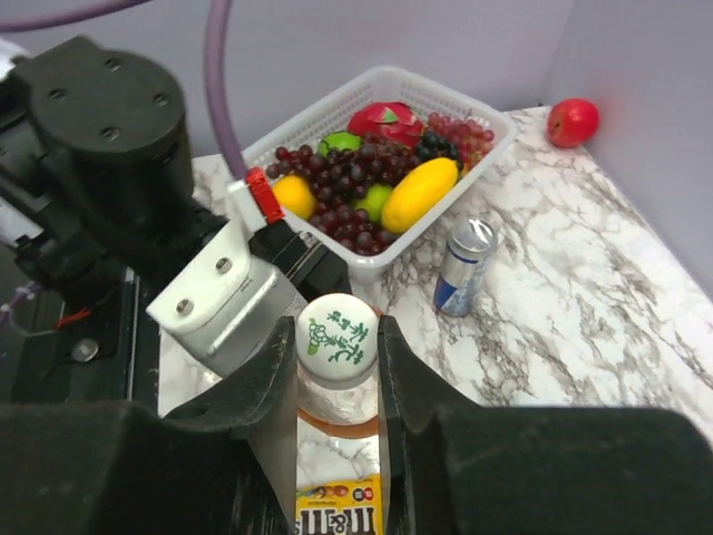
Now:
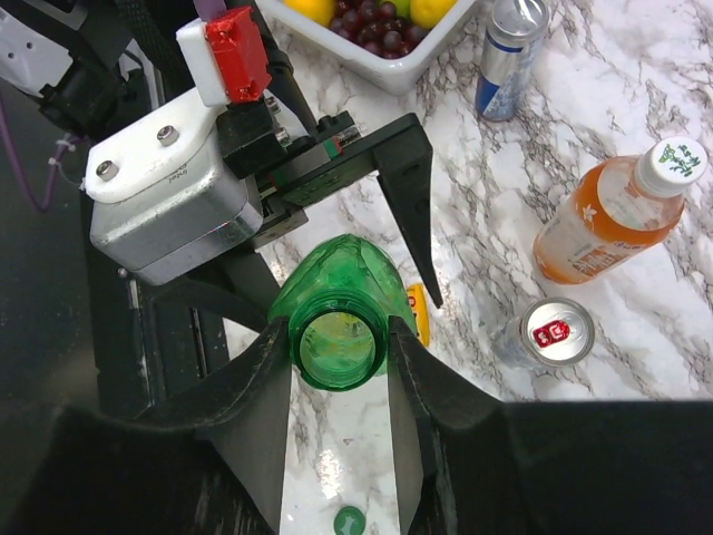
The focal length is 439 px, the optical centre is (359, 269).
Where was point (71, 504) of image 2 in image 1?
on the gripper
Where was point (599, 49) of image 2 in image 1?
[536, 265]
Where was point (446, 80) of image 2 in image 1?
[408, 276]
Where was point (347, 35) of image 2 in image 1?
[324, 230]
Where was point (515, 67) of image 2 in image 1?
[470, 274]
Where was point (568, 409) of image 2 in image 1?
on the gripper
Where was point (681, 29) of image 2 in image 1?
[597, 257]
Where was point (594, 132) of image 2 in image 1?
[538, 333]
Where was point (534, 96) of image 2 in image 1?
[484, 297]
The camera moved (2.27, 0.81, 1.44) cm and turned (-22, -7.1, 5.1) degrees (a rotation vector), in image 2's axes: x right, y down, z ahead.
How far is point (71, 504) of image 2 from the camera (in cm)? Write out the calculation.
Same point in image 1: it moves with the camera, so can't triangulate
Depth by eye ≈ 3.9 cm
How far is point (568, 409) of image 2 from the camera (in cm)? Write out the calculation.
Same point in image 1: it moves with the camera, so can't triangulate
Depth by eye ≈ 3.4 cm
